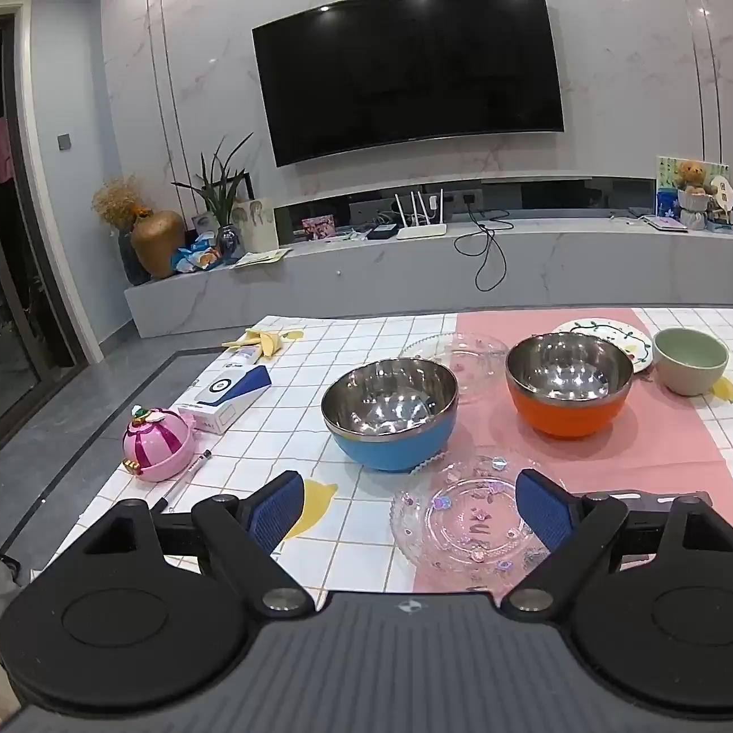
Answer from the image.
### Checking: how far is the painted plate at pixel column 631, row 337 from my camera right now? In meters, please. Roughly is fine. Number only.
0.52

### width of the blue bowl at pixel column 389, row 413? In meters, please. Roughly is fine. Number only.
0.12

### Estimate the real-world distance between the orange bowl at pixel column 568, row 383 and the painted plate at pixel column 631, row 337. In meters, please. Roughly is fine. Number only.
0.19

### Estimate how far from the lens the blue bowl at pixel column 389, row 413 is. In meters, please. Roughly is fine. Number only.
0.41

